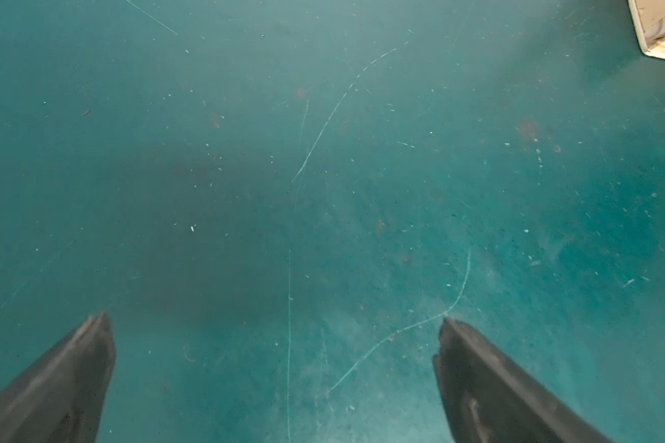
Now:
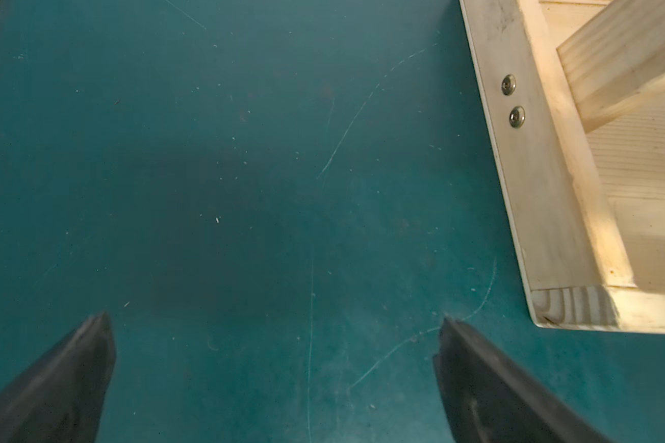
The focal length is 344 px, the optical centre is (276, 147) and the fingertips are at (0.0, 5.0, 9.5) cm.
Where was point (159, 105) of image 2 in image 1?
[131, 114]
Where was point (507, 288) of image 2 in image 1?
[480, 281]
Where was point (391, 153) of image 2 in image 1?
[366, 152]
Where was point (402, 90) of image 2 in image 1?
[375, 90]
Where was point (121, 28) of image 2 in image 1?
[89, 36]
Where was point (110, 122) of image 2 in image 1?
[80, 133]
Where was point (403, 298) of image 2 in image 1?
[380, 297]
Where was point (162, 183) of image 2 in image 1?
[135, 193]
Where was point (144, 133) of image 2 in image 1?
[115, 143]
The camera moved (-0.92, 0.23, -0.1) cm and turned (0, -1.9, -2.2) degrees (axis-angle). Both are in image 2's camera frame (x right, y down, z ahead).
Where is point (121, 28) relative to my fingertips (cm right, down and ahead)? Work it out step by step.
Match in image 1: (89, 36)
Lens distortion: small
Corrected for the turn = (89, 36) rotated by (0, 1.9, 2.2) degrees = (108, 31)
Parallax in x = 108 − 121 = -13 px
Pixels from centre = 108 − 276 = -168 px
Depth = (focal length × move right − pixels from centre × move ahead) ÷ parallax = (344 × (-0.92) − (-168) × (-0.1)) ÷ (-13) = (-316.48 − 16.8) ÷ (-13) = -333.28 ÷ (-13) = 25.6 cm
Right of the camera ≈ -11.5 cm
Down from the camera ≈ -8.3 cm
Offset = (right, down, depth) − fingertips = (-11.5, -8.3, 25.6) − (0.0, 5.0, 9.5) = (-11.5, -13.3, 16.1) cm
Between the fingers? no
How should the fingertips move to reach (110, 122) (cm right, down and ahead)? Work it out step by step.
Match in image 1: (80, 133)
Lens distortion: small
Corrected for the turn = (80, 133) rotated by (0, 1.9, 2.2) degrees = (95, 126)
Parallax in x = 95 − 110 = -15 px
Pixels from centre = 95 − 276 = -181 px
Depth = (focal length × move right − pixels from centre × move ahead) ÷ parallax = (344 × (-0.92) − (-181) × (-0.1)) ÷ (-15) = (-316.48 − 18.1) ÷ (-15) = -334.58 ÷ (-15) = 22.3 cm
Right of the camera = (x − centre x) × depth ÷ focal length = (110 − 276) × 22.3 ÷ 344 = -10.8 cm
Down from the camera = (y − centre y) × depth ÷ focal length = (122 − 147) × 22.3 ÷ 344 = -1.6 cm
Offset = (right, down, depth) − fingertips = (-10.8, -1.6, 22.3) − (0.0, 5.0, 9.5) = (-10.8, -6.6, 12.8) cm
Between the fingers? no
